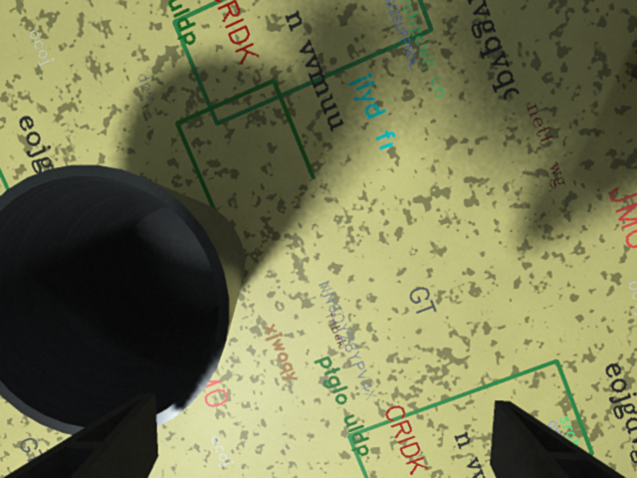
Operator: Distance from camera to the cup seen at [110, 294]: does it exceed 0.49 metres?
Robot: nope
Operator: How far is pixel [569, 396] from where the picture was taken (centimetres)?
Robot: Estimated at 20.8 centimetres.
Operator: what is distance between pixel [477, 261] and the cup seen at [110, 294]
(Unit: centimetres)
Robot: That's roughly 14.7 centimetres.
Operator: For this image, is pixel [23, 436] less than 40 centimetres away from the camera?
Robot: yep
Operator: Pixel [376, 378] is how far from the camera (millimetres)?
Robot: It's 212 millimetres away.
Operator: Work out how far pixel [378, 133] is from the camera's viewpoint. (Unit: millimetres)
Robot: Maybe 200 millimetres.
